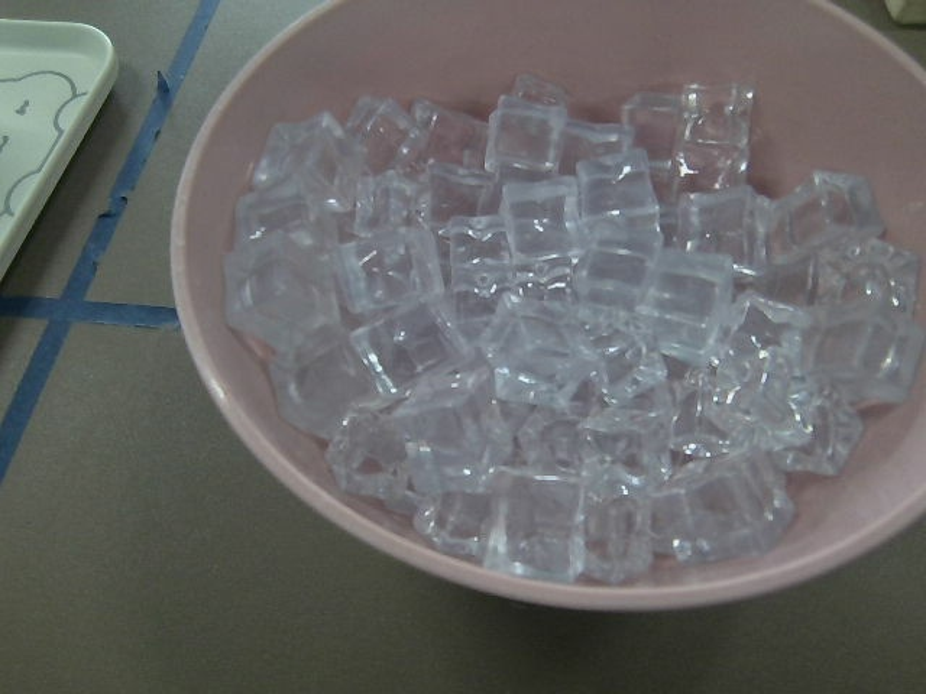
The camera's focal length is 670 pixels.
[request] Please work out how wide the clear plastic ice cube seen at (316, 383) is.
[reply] approximately 0.025 m
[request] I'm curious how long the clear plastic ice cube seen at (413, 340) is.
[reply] approximately 0.027 m
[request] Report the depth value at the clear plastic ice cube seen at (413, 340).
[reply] approximately 0.184 m
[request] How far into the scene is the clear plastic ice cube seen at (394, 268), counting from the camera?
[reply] approximately 0.195 m
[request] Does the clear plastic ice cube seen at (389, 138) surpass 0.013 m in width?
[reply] yes
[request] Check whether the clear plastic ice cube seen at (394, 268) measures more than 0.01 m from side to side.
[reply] yes
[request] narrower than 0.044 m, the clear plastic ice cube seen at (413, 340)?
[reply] yes
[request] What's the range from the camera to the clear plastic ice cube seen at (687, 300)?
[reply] approximately 0.190 m
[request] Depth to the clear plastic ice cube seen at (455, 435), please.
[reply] approximately 0.171 m
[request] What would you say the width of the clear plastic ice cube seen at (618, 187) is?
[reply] approximately 0.022 m
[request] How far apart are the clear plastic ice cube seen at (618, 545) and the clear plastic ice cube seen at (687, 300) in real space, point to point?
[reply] approximately 0.074 m
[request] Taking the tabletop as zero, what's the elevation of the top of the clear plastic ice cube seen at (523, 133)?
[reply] approximately 0.065 m
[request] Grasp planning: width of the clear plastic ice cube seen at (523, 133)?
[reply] approximately 0.024 m
